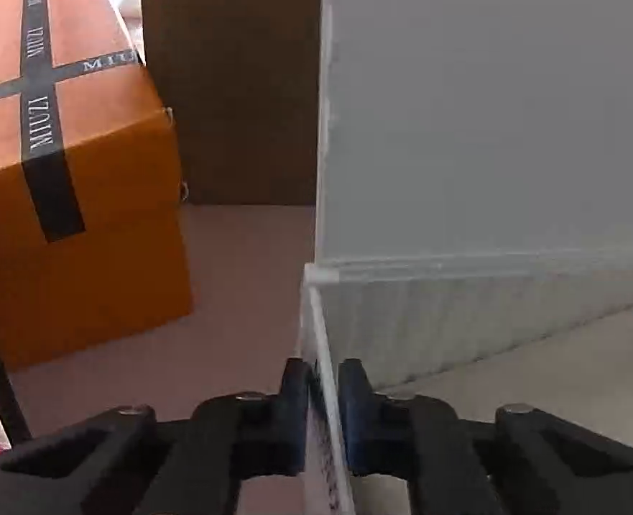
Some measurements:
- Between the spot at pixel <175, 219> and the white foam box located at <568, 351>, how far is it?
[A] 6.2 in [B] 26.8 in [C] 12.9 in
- A
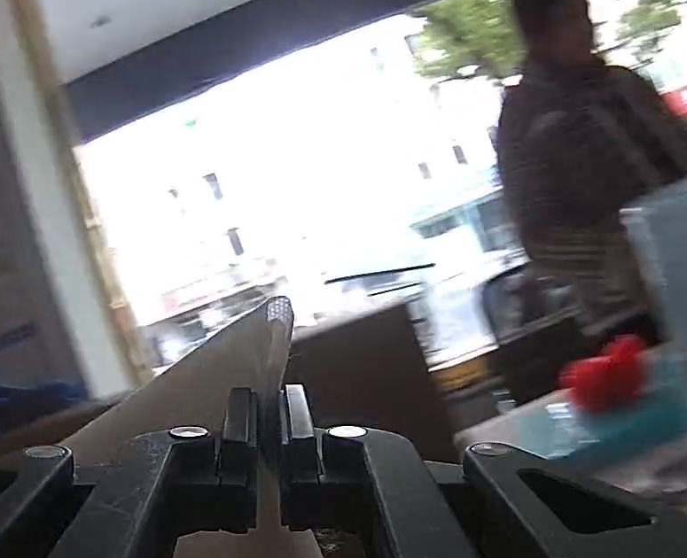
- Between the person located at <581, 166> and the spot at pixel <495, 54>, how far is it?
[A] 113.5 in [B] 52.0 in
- A
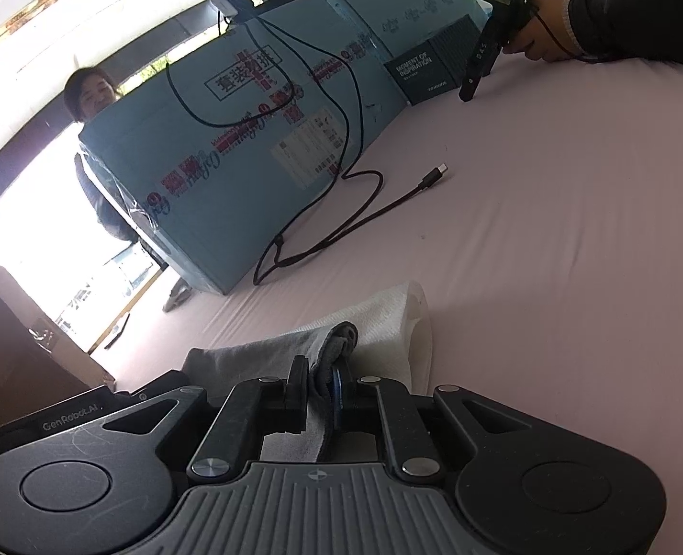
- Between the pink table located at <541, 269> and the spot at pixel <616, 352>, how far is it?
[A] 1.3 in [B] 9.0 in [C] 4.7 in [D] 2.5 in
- D
